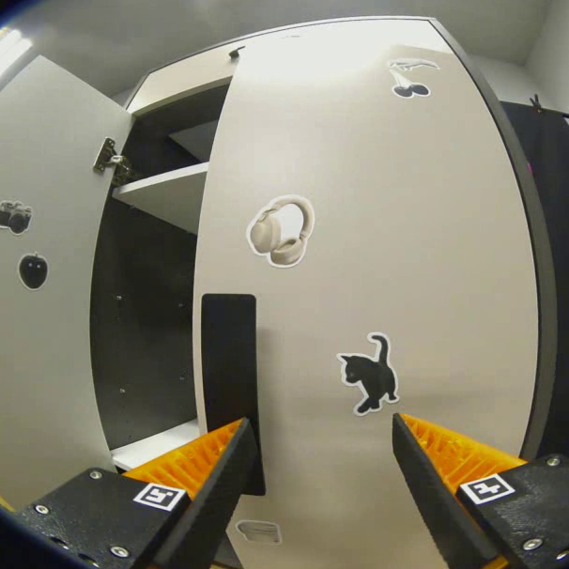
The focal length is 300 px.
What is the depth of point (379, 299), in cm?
20.5
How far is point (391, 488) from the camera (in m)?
0.173
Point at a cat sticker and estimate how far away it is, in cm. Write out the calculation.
Pixel: (366, 372)
Opposite edges: (341, 379), (392, 368)
Apparent size = √((392 − 341)² + (379 − 368)²) = 52 px
Real size ≈ 3.6 cm
Distance = focal length × real size ÷ apparent size = 300 × 3.6 ÷ 52 = 20.8 cm
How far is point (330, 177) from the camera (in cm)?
23.0
